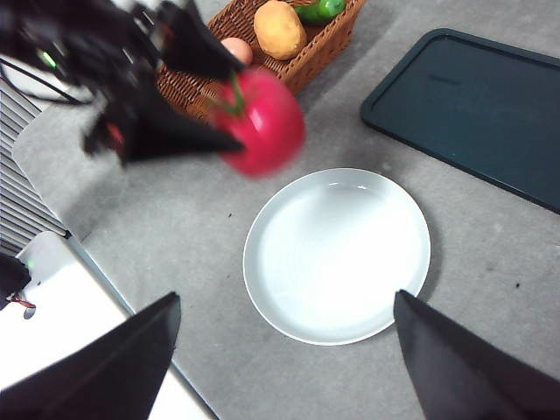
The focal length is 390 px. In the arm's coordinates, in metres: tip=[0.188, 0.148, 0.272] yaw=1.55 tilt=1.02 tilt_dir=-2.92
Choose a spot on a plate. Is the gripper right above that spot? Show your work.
Plate: pixel (337, 254)
Going straight down, the gripper lands at: (395, 412)
Offset right in the image ≈ -0.035 m
Offset up in the image ≈ 0.140 m
Image right, in the arm's axes = (cos(yaw), sin(yaw)) = (cos(1.55), sin(1.55)) = (0.021, 1.000)
Image up, in the arm's axes = (-sin(yaw), cos(yaw)) = (-1.000, 0.021)
Move = offset right × image right + offset up × image up = -0.035 × (0.021, 1.000) + 0.140 × (-1.000, 0.021) = (-0.141, -0.032) m
Goal = tip + move = (0.188, 0.148) + (-0.141, -0.032) = (0.047, 0.116) m
Distance to move = √((-0.141)² + (-0.032)²) = 0.145 m
Lined up (within 0.02 m)? 0.145 ≥ 0.02, so no
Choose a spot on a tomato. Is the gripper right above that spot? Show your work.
Tomato: pixel (263, 122)
Going straight down, the gripper lands at: (395, 412)
Offset right in the image ≈ -0.040 m
Offset up in the image ≈ 0.151 m
Image right, in the arm's axes = (cos(yaw), sin(yaw)) = (cos(1.55), sin(1.55)) = (0.021, 1.000)
Image up, in the arm's axes = (-sin(yaw), cos(yaw)) = (-1.000, 0.021)
Move = offset right × image right + offset up × image up = -0.040 × (0.021, 1.000) + 0.151 × (-1.000, 0.021) = (-0.152, -0.037) m
Goal = tip + move = (0.188, 0.148) + (-0.152, -0.037) = (0.036, 0.111) m
Distance to move = √((-0.152)² + (-0.037)²) = 0.156 m
Lined up (within 0.02 m)? 0.156 ≥ 0.02, so no
